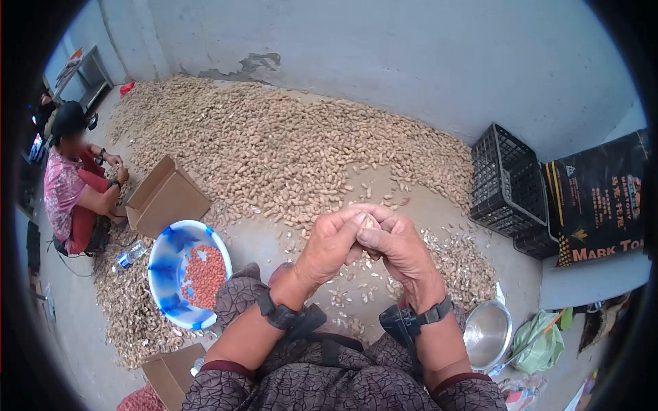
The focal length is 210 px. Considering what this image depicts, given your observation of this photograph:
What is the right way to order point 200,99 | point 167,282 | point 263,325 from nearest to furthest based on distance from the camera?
point 263,325 < point 167,282 < point 200,99

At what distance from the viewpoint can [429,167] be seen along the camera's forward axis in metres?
0.857

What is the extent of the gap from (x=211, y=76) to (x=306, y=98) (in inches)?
28.80

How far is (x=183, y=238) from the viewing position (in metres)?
0.636

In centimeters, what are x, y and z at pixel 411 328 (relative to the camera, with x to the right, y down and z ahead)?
(9.9, 16.3, 23.3)

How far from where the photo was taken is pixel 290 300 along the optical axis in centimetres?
23.4

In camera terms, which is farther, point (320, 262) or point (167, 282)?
point (167, 282)

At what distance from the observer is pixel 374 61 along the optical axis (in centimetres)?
72.6

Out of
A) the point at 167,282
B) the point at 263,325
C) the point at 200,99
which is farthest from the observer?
the point at 200,99

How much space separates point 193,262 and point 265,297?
2.002 feet

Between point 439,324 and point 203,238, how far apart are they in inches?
29.38

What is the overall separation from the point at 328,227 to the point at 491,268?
847mm

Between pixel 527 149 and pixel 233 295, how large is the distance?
1.227 m

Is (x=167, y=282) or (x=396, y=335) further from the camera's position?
(x=167, y=282)

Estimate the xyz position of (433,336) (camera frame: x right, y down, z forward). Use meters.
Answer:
(0.135, 0.182, 0.230)

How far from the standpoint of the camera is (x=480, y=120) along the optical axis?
76.0cm

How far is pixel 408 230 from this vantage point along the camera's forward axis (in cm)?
25.8

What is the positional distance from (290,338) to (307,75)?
1.060 metres

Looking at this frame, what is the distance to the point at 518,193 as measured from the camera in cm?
79.5

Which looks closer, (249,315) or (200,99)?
(249,315)

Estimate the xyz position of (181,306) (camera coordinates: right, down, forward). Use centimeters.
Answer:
(-55.8, 36.0, 53.7)

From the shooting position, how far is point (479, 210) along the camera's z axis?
74.1cm

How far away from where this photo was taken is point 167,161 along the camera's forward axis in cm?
52.5
